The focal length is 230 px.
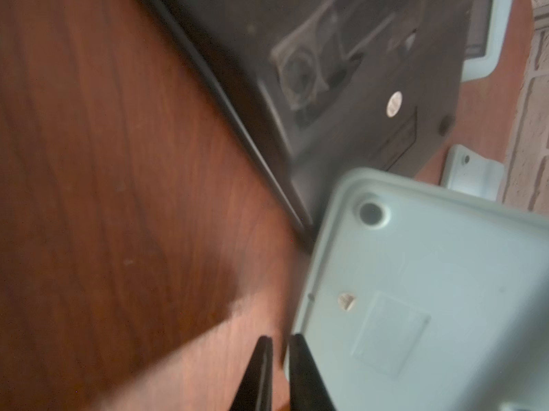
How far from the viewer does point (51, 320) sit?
6.8 centimetres

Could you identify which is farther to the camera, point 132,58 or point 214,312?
point 214,312

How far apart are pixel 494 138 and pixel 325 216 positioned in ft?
1.509

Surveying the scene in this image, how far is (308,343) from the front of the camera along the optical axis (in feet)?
0.353

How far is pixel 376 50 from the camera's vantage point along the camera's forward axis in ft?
0.253

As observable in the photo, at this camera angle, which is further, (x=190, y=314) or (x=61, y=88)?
(x=190, y=314)

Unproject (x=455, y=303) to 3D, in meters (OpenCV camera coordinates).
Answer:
(0.070, 0.035, 0.085)

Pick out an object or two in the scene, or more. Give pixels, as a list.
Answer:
- black calculator (369, 88)

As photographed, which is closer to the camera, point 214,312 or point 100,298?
point 100,298

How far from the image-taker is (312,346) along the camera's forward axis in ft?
0.354

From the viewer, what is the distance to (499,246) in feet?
0.250

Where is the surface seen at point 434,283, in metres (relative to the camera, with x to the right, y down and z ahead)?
(0.063, 0.028, 0.087)

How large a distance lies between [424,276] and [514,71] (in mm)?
513

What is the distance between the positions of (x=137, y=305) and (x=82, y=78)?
66 millimetres

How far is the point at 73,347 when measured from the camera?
0.235 ft

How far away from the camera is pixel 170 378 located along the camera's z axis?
93 millimetres

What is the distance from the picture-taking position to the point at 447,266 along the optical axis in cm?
8.4

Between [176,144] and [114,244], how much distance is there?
36mm
